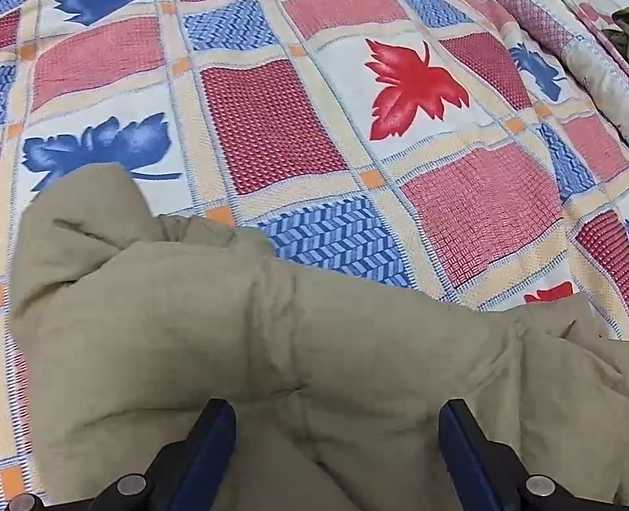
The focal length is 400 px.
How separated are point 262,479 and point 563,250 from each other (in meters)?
0.27

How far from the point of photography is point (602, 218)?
0.29 metres

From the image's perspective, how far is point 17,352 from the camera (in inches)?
7.11

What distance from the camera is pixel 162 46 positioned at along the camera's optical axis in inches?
13.68

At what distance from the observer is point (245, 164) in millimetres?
293

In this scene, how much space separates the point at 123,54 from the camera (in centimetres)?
33.6

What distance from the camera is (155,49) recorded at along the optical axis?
1.129 feet

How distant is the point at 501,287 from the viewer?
0.843ft

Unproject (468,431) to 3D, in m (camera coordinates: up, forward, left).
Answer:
(-0.045, 0.091, -0.040)

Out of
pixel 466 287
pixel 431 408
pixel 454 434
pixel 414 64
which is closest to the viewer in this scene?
pixel 454 434

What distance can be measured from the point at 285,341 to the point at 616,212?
1.212 ft

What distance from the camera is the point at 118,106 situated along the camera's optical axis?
0.31 metres

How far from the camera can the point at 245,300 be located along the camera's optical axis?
132 millimetres

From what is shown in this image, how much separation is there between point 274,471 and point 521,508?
80mm

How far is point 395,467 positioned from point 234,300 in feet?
0.25

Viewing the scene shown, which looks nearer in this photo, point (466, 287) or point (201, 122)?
point (466, 287)

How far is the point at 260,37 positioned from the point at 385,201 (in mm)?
239

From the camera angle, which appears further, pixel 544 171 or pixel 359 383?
pixel 544 171

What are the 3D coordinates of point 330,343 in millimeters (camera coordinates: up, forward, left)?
(-28, 127, -5)

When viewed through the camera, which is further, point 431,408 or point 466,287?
point 466,287

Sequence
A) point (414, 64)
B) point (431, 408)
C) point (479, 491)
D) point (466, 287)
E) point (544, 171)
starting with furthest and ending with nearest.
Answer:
point (414, 64) > point (544, 171) > point (466, 287) > point (431, 408) > point (479, 491)

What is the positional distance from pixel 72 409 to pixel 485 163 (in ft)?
1.08

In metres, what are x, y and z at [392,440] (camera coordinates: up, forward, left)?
(-0.059, 0.117, -0.025)
